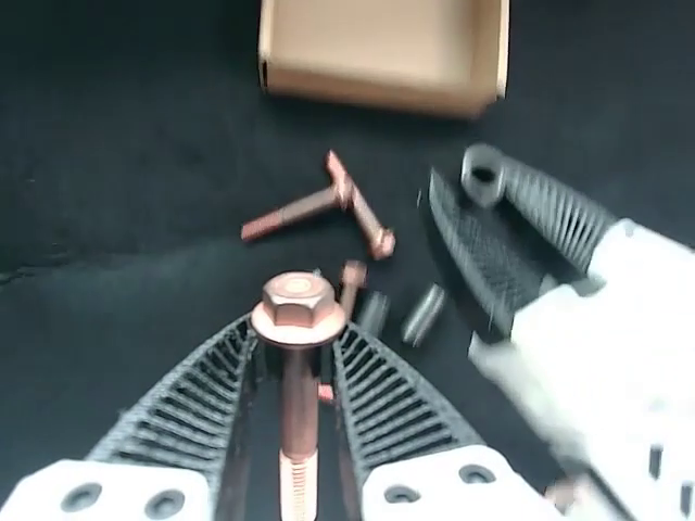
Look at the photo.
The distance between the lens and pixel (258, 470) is twenty-nine centimetres.
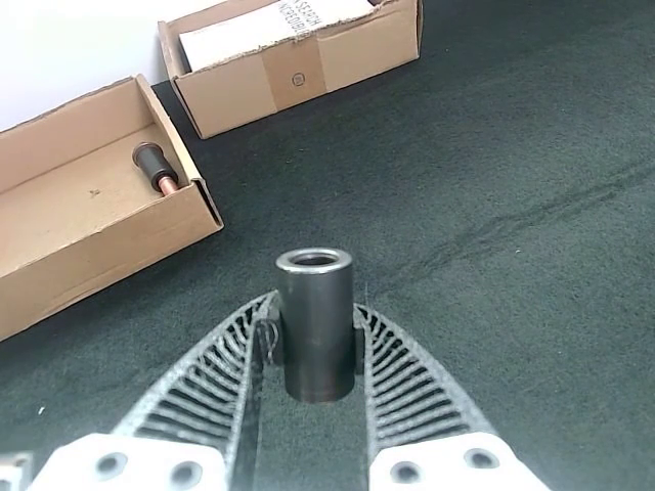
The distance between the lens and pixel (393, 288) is twenty-four centimetres.
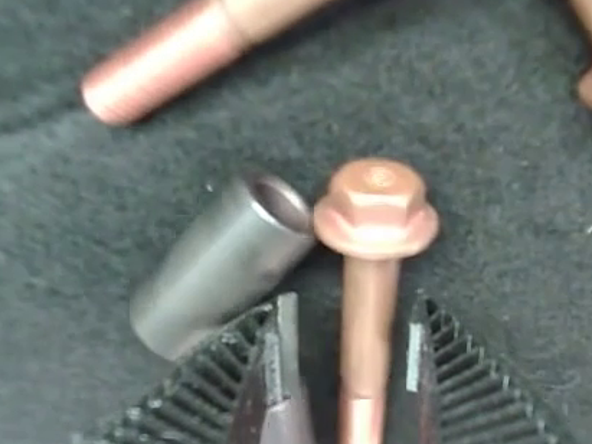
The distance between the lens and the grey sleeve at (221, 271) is twelve centimetres.
